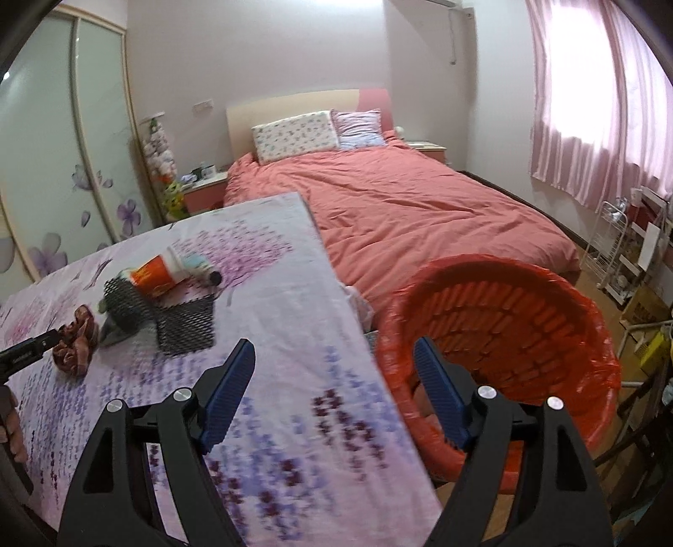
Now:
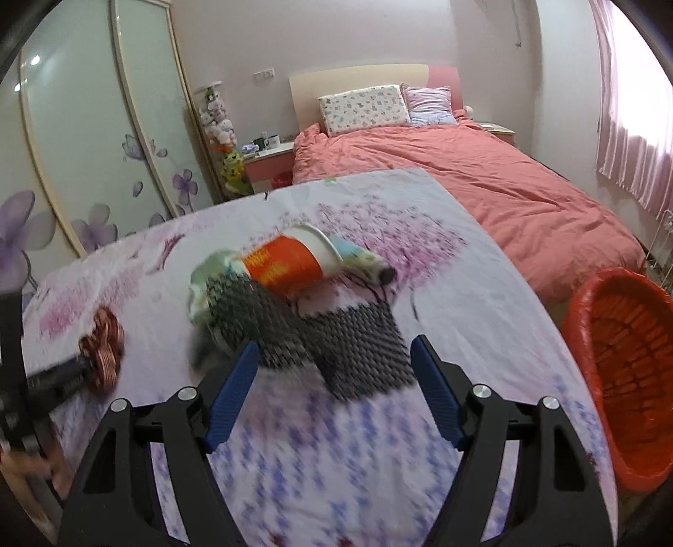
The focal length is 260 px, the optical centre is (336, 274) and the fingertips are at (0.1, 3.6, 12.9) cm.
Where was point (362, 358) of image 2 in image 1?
[186, 331]
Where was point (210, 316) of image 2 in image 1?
[106, 304]
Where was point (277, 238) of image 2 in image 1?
[155, 257]
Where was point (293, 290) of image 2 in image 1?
[156, 289]
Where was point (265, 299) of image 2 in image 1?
[136, 294]
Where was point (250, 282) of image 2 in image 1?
[128, 284]
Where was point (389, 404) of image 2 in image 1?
[194, 359]
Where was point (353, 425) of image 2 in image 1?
[172, 371]
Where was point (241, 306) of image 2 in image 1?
[121, 298]
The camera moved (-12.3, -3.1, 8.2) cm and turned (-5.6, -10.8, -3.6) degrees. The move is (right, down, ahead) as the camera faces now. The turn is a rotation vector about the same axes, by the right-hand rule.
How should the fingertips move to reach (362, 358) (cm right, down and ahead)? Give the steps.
Same point in image 1: (186, 331)
Lens distortion: too large to triangulate
Estimated depth ≈ 16.9 cm
Right of the camera = (x - centre x) · depth / focal length = (362 - 336) · 16.9 / 260 = 1.7 cm
Down from the camera = (y - centre y) · depth / focal length = (358 - 274) · 16.9 / 260 = 5.5 cm
Offset = (right, down, depth) - fingertips = (1.7, 5.5, 16.9) - (0.1, 3.6, 12.9) = (1.6, 1.9, 4.0) cm
Between the fingers? no
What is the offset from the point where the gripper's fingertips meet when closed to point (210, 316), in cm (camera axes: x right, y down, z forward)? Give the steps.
Same point in image 1: (106, 304)
Lens distortion: too large to triangulate
Estimated depth ≈ 16.2 cm
Right of the camera ≈ -8.6 cm
Down from the camera ≈ 2.8 cm
Offset = (right, down, depth) - fingertips = (-8.6, 2.8, 16.2) - (0.1, 3.6, 12.9) = (-8.7, -0.8, 3.3) cm
Between the fingers? no
